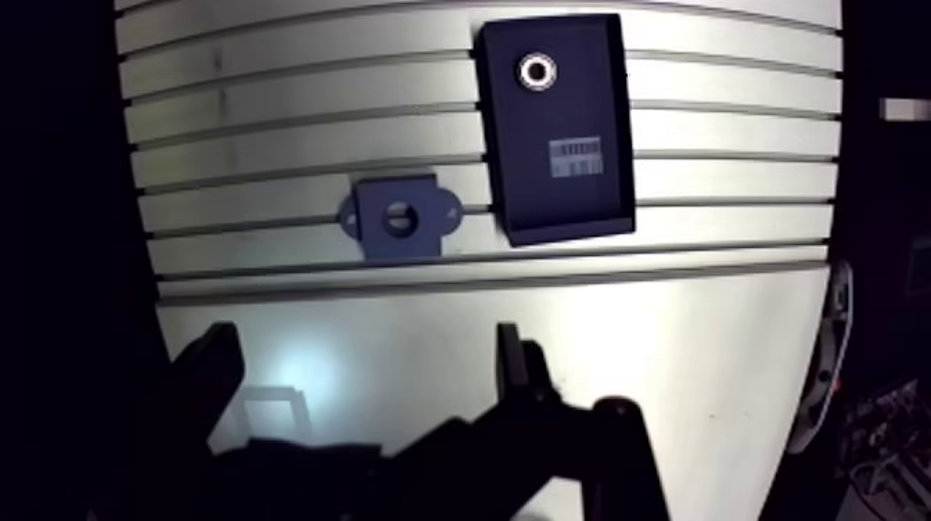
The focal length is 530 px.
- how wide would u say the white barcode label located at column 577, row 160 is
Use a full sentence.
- The estimated width of the white barcode label located at column 577, row 160 is 0.035m.
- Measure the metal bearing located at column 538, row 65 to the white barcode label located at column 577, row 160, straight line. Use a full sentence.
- The metal bearing located at column 538, row 65 and the white barcode label located at column 577, row 160 sit about 0.097m from each other.
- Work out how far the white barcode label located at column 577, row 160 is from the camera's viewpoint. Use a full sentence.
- The white barcode label located at column 577, row 160 sits 0.491m from the camera.
